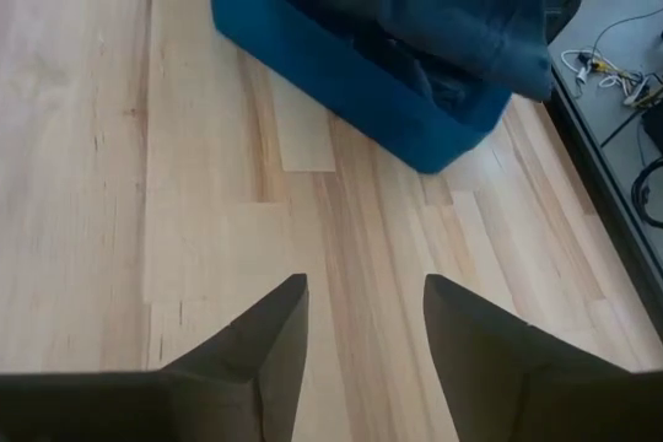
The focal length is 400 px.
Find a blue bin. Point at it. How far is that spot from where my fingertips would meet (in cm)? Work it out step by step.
Where the fingertips would meet: at (370, 292), depth ≈ 10.9 cm
Blue bin: at (270, 30), depth ≈ 31.6 cm
Forward = object depth − fingertip depth = 31.6 − 10.9 = 20.7 cm
Right of the fingertips ≈ -5.9 cm
Down from the fingertips ≈ -17.3 cm
Distance = √(forward² + right² + down²) = √(20.7² + (-5.9)² + (-17.3)²) = 27.6 cm
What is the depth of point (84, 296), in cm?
22.1
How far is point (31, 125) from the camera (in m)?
0.256
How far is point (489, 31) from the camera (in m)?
0.286
